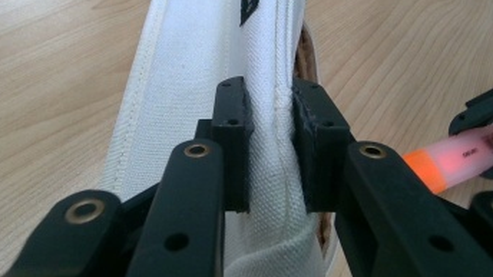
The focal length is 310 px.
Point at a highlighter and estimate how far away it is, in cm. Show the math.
Position in the image: (449, 162)
Opposite edges: (461, 133), (477, 173)
Size in pixels = √((477 - 461)² + (173 - 133)²) = 43 px
Real size ≈ 2.4 cm
Depth = focal length · real size / size in pixels = 310 · 2.4 / 43 = 17.3 cm
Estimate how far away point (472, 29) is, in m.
0.302
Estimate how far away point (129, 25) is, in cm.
21.8
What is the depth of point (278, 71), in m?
0.110
